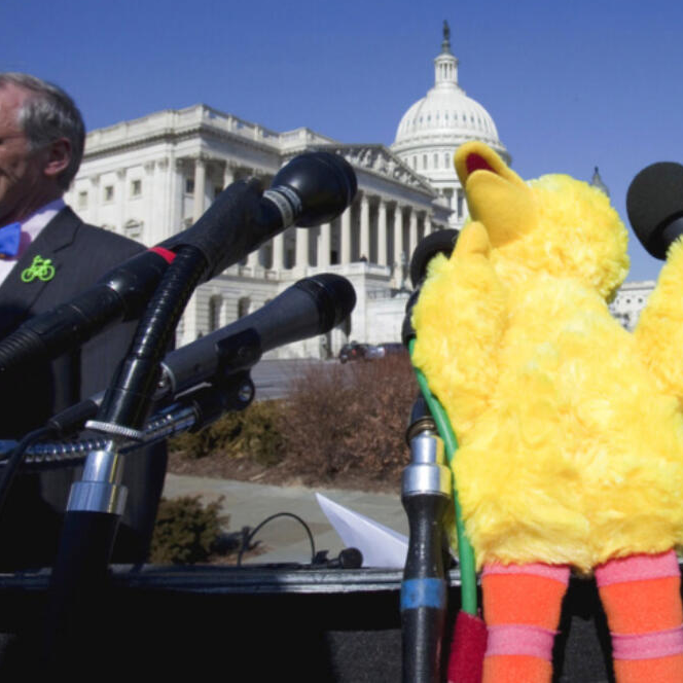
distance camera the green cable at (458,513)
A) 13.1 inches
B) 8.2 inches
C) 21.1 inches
C

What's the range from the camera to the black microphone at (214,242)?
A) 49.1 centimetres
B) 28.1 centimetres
A

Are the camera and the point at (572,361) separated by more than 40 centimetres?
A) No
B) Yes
B

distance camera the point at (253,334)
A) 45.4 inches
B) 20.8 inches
B

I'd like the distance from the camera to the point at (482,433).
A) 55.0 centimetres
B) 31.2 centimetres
A

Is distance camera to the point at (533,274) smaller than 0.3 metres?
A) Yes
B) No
B

